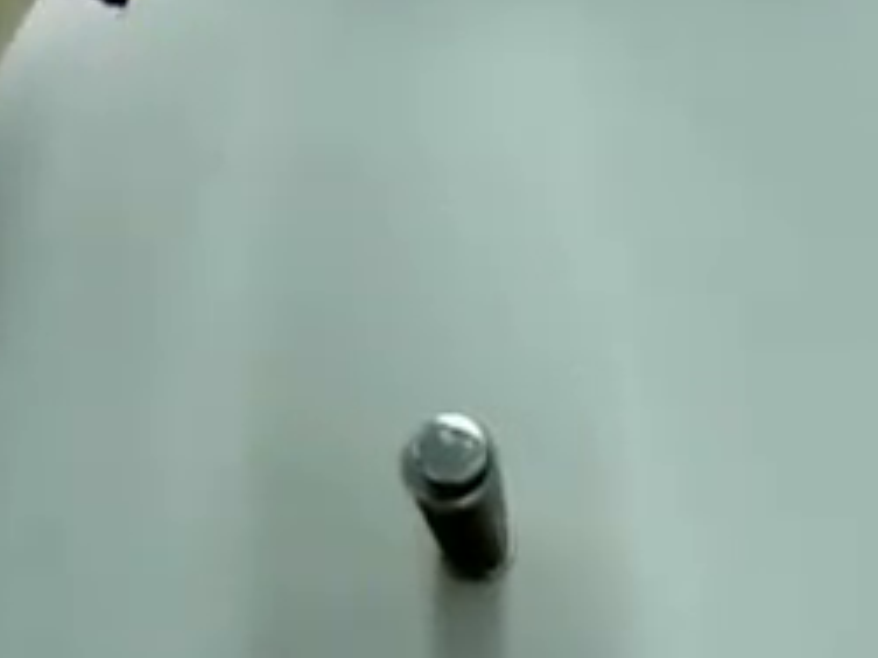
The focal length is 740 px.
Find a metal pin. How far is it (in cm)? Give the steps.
Location: (452, 477)
Edges: (422, 510), (502, 484)
Size in the image = √((502 − 422)² + (510 − 484)²) = 84 px
True size ≈ 1.3 cm
Depth = focal length × true size / size in the image = 740 × 1.3 / 84 = 11.5 cm
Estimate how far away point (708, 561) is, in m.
0.161
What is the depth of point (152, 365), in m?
0.194
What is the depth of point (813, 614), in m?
0.153
